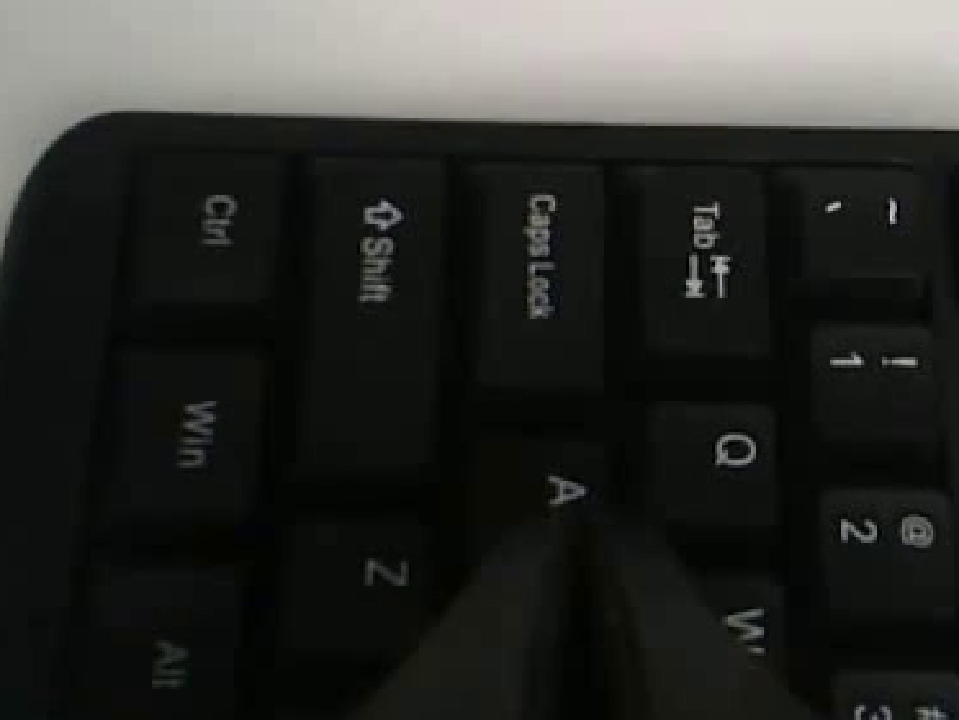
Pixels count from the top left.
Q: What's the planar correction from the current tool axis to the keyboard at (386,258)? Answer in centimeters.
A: It's 2.1 cm left and 2.8 cm up.
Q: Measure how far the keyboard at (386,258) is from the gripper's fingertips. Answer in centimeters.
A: I'd put it at 5.1 cm.
